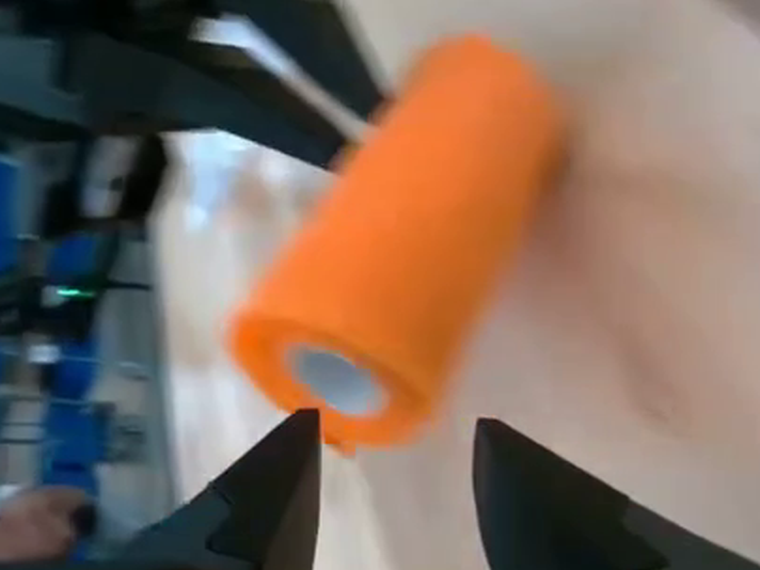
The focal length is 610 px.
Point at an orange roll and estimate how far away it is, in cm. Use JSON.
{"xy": [360, 313], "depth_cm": 10.9}
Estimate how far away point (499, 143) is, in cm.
13.2
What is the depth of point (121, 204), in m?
0.222
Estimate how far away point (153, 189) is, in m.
0.233
